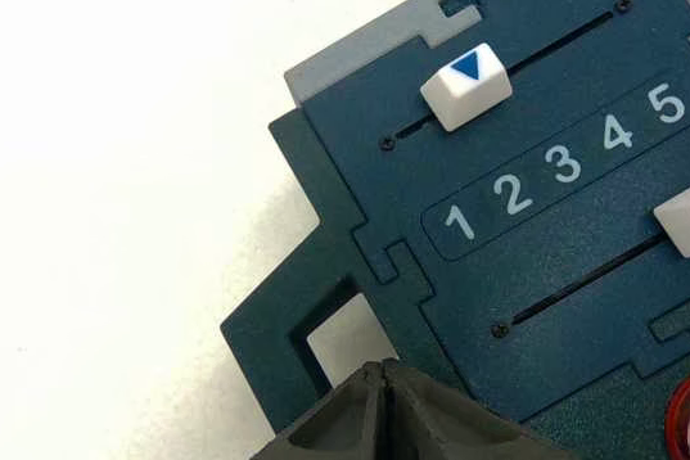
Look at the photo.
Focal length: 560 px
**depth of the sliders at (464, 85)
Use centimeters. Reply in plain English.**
Along the camera's viewing axis, the sliders at (464, 85) is 13 cm out.

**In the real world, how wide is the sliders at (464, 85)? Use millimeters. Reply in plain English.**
In reality, the sliders at (464, 85) is 19 mm wide.

